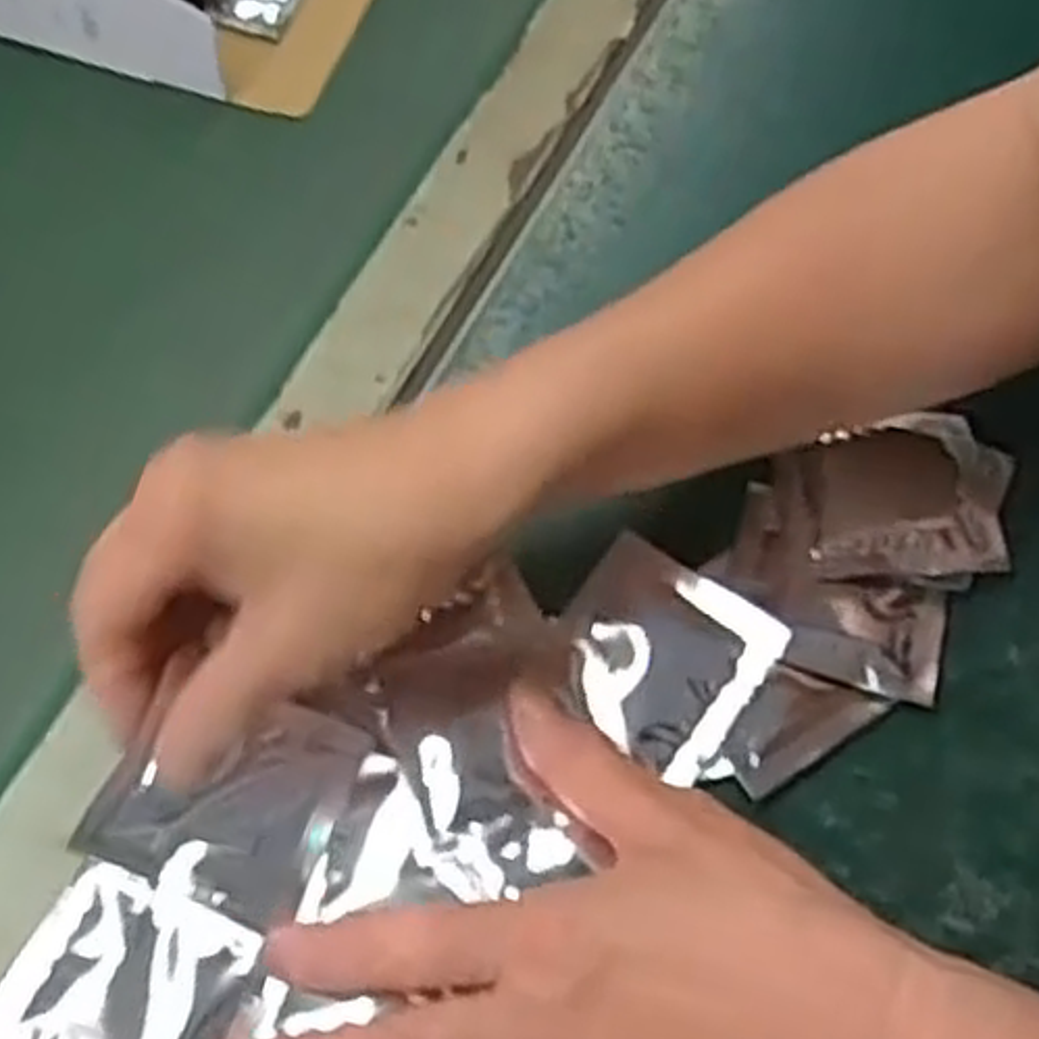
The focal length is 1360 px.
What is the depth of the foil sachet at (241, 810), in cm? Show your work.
Edge pixels: (127, 749), (326, 842)
Actual size ≈ 6.5 cm
Apparent size = √((326 − 127)² + (842 − 749)²) = 220 px
Distance from the camera = focal length × actual size ÷ apparent size = 1360 × 6.5 ÷ 220 = 40.2 cm
